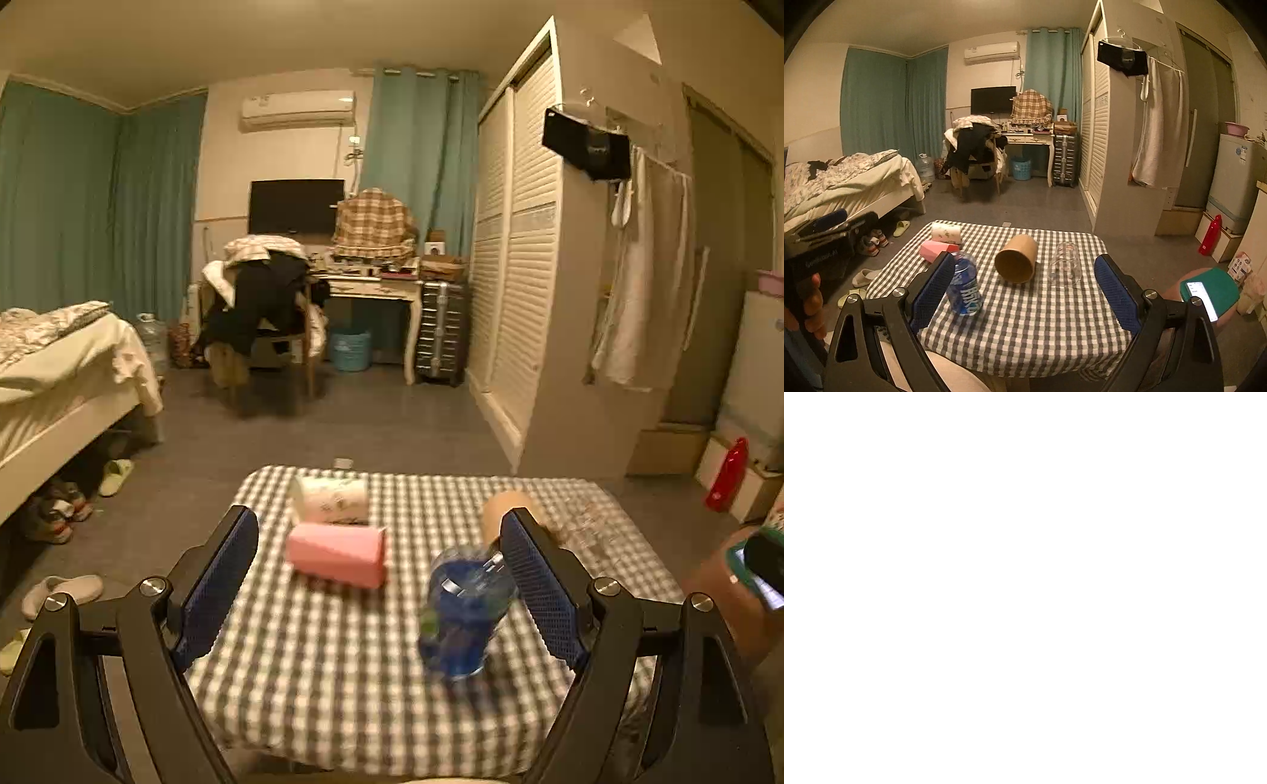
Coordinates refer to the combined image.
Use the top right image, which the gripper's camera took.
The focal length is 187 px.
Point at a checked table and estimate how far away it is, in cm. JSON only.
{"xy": [1031, 325], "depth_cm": 28.4}
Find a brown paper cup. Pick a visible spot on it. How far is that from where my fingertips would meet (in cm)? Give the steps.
Where the fingertips would meet: at (1027, 254), depth ≈ 12.9 cm
Brown paper cup: at (1016, 259), depth ≈ 43.9 cm
Forward = object depth - fingertip depth = 43.9 - 12.9 = 31.0 cm
Right of the fingertips ≈ -2.2 cm
Down from the fingertips ≈ 10.3 cm
Straight-line distance = sqrt(forward^2 + right^2 + down^2) = sqrt(31.0^2 + (-2.2)^2 + 10.3^2) = 32.7 cm
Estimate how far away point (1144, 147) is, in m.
1.11
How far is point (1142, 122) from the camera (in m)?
1.06
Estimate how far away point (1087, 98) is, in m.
2.00
